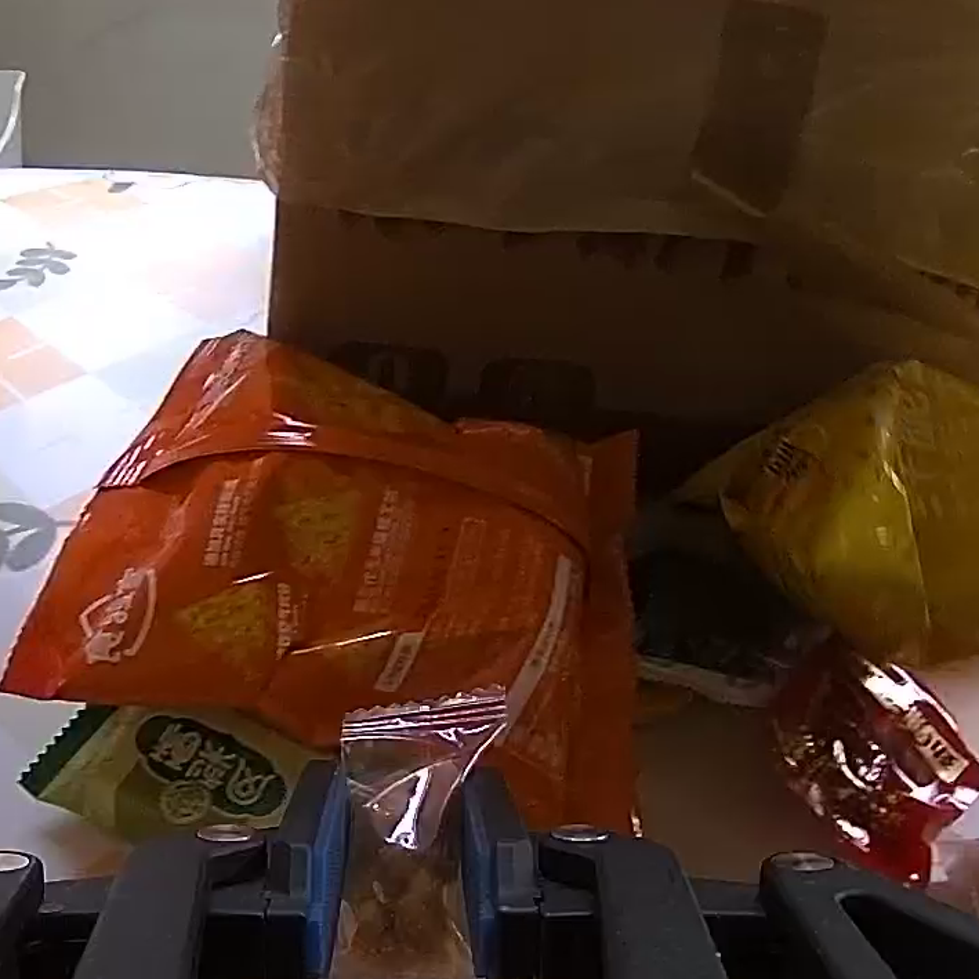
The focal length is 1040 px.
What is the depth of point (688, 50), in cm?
23.2
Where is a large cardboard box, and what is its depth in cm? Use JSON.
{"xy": [695, 66], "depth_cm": 23.4}
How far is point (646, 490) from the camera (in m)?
0.333
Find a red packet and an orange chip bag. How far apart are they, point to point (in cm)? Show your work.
Red packet: pixel (874, 757), depth ≈ 25.1 cm
Orange chip bag: pixel (336, 564), depth ≈ 22.4 cm
Difference in the image plane ≈ 14.9 cm
Depth difference = 25.1 - 22.4 = 2.7 cm
Straight-line distance = √(difference in the image plane² + depth difference²) = √(14.9² + 2.7²) = 15.1 cm
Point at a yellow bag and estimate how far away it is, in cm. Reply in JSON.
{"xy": [929, 508], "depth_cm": 21.7}
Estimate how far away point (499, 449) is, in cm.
24.3
